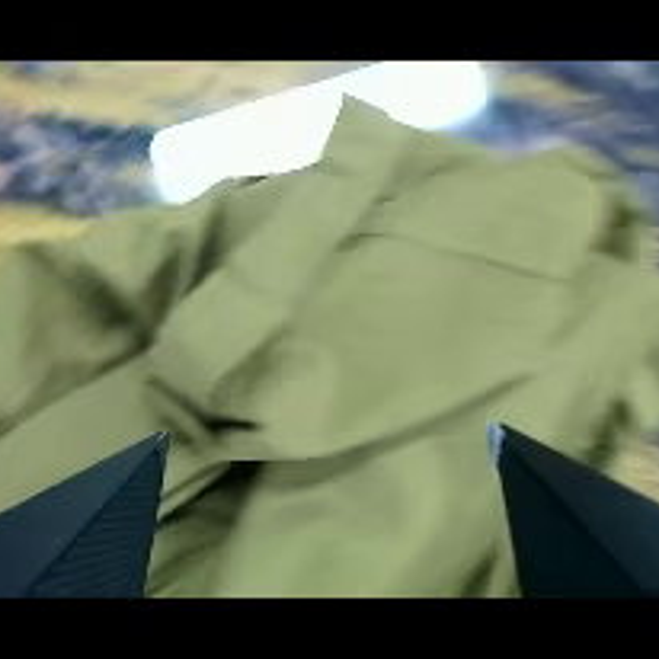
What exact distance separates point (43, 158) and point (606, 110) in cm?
31.9

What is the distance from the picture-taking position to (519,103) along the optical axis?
17.54 inches

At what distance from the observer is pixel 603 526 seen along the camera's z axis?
0.086 m

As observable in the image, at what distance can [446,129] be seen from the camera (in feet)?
1.427

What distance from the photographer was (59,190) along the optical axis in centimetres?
40.9

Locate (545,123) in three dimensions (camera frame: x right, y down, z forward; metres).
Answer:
(0.124, -0.118, 0.446)

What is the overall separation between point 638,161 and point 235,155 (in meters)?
0.231

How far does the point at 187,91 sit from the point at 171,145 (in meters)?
0.034

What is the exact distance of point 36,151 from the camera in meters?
0.412

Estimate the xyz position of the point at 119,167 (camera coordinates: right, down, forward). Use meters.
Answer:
(-0.113, -0.088, 0.414)

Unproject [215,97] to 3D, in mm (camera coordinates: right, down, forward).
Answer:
(-63, -129, 428)

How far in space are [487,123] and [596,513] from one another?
15.10 inches

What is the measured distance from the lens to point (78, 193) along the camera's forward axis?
0.410m

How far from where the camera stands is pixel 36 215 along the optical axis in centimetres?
40.5

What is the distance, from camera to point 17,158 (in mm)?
411

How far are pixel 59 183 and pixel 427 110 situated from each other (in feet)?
0.679

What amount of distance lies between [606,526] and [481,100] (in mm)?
393

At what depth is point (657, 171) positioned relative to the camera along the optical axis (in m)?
0.448
